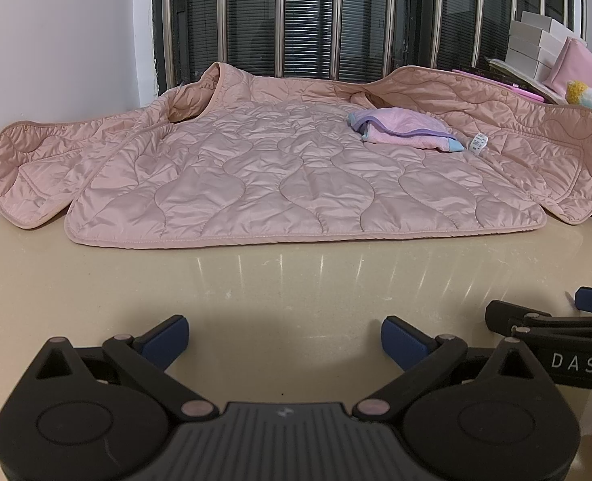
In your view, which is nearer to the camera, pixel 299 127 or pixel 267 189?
pixel 267 189

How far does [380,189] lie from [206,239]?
16.7 centimetres

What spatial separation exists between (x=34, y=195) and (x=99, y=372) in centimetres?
34.5

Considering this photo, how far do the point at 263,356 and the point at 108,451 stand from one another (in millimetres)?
112

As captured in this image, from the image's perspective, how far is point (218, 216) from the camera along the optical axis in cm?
23.2

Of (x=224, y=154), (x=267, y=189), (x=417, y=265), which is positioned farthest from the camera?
(x=224, y=154)

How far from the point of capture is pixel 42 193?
0.906ft

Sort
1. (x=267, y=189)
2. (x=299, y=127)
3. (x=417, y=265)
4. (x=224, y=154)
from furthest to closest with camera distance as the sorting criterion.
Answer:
(x=299, y=127) > (x=224, y=154) > (x=267, y=189) > (x=417, y=265)

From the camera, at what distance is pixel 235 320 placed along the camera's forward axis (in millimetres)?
163

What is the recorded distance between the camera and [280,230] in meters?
0.220

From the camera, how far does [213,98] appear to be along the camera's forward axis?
1.813ft

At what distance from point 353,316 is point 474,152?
0.385 meters

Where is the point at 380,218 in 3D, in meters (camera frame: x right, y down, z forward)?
(0.068, -0.018, 0.237)

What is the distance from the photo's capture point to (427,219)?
0.788 feet

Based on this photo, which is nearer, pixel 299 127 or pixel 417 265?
pixel 417 265

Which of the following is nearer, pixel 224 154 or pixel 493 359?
pixel 493 359

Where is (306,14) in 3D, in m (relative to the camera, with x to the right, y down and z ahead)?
(0.032, -0.575, 0.609)

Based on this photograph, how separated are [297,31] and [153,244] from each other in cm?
69.1

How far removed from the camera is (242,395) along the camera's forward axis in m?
0.127

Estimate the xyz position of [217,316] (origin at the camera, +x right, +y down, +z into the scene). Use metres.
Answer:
(-0.045, 0.043, 0.165)

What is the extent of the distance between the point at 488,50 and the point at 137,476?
99.2 centimetres

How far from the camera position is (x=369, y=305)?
6.83 inches

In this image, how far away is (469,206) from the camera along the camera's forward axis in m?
0.262
